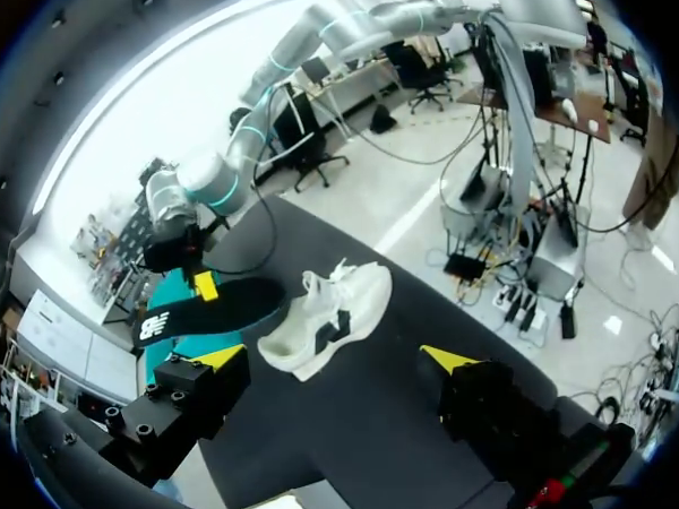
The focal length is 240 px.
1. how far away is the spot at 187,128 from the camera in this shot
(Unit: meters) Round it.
around 2.23 meters
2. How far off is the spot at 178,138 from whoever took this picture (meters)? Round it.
around 2.22 meters
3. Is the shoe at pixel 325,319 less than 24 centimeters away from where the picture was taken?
nope
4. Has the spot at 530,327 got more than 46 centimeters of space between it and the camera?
yep
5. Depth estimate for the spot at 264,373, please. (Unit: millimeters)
around 480 millimeters
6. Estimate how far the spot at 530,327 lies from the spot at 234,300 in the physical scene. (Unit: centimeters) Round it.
around 108 centimeters
